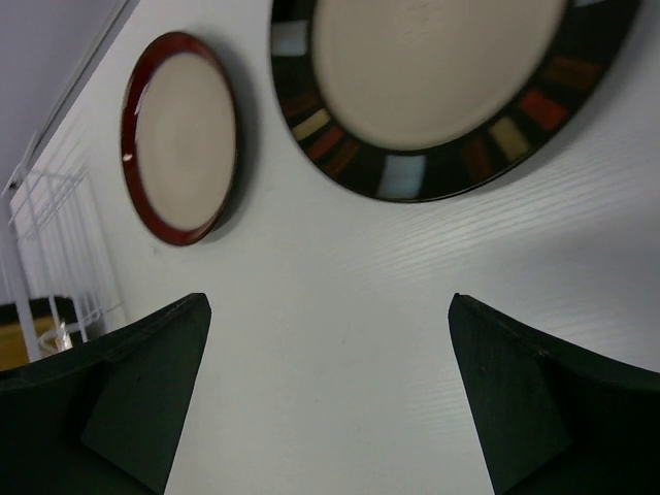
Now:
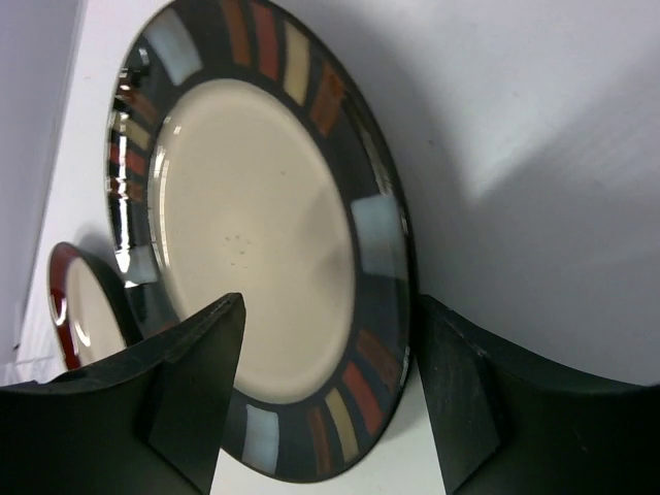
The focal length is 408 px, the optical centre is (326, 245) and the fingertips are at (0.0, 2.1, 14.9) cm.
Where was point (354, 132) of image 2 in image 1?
out of view
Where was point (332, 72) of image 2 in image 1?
out of view
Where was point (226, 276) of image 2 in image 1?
[393, 48]
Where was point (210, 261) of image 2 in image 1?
[378, 35]
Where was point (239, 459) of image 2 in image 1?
[372, 196]
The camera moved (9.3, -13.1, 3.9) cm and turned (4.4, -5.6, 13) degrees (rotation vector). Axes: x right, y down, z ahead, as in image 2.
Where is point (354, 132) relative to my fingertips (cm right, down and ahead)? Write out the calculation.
Same point in image 1: out of view, so can't triangulate
Depth by eye ≈ 13.2 cm
Right of the camera = (x - centre x) * depth / focal length = (354 - 326) * 13.2 / 408 = 0.9 cm
Down from the camera = (y - centre y) * depth / focal length = (132 - 245) * 13.2 / 408 = -3.7 cm
Offset = (right, down, depth) - fingertips = (0.9, -3.7, 13.2) - (0.0, 2.1, 14.9) = (0.9, -5.8, -1.7) cm
Between the fingers? no
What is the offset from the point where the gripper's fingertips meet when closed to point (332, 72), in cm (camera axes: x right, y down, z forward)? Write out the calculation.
Same point in image 1: out of view, so can't triangulate
Depth by eye ≈ 13.1 cm
Right of the camera = (x - centre x) * depth / focal length = (332 - 326) * 13.1 / 408 = 0.2 cm
Down from the camera = (y - centre y) * depth / focal length = (72 - 245) * 13.1 / 408 = -5.6 cm
Offset = (right, down, depth) - fingertips = (0.2, -5.6, 13.1) - (0.0, 2.1, 14.9) = (0.2, -7.7, -1.8) cm
Between the fingers? no
